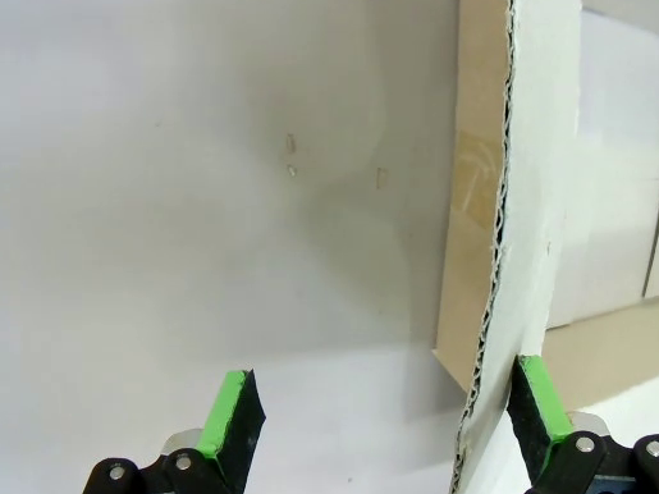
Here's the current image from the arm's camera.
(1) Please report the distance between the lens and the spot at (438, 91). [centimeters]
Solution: About 25.4 cm from the camera.
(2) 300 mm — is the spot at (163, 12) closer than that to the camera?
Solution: Yes.
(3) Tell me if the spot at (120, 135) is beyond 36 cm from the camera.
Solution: No.
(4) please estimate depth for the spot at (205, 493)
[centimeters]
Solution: That's 8.1 cm.
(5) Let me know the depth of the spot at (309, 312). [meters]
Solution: Depth: 0.282 m.
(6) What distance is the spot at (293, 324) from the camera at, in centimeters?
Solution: Somewhere near 28.2 cm.
